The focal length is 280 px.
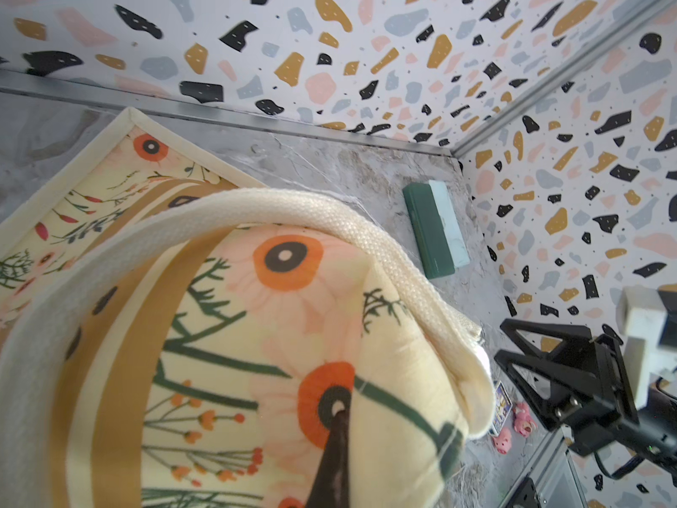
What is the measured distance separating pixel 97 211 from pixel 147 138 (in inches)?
3.94

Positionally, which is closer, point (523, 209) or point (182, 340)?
point (182, 340)

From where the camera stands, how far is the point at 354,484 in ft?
0.23

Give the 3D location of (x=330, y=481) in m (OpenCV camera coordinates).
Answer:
(-0.002, 0.050, 0.066)

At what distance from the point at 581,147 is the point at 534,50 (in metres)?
0.25

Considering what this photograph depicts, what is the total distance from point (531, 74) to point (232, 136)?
2.087 ft

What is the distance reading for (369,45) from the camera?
42.1 centimetres

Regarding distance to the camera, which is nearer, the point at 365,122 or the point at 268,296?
the point at 268,296

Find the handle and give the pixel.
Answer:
[354, 232]

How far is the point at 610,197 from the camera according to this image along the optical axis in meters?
0.59

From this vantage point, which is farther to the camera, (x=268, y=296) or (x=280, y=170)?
(x=280, y=170)

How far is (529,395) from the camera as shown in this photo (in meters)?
0.26

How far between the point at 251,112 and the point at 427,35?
11.58 inches

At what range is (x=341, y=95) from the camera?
49.8 cm

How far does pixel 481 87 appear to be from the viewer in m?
0.59

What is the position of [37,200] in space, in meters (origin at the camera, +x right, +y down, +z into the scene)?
(-0.264, -0.044, 0.275)

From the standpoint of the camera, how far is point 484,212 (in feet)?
2.65

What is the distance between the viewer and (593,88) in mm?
594
